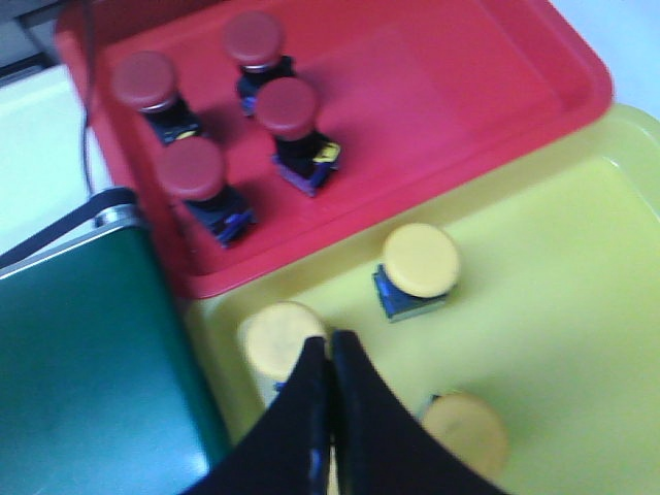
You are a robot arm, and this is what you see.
From the lens, the yellow tray at 578,310 is about 12.3 inches away.
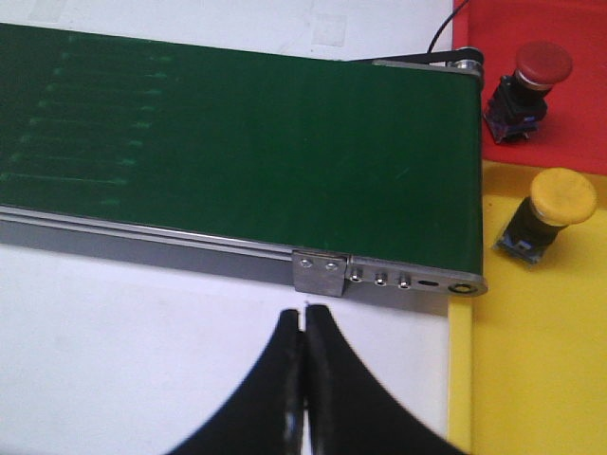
From the lens, the red button at 531,77 is about 12.8 inches away.
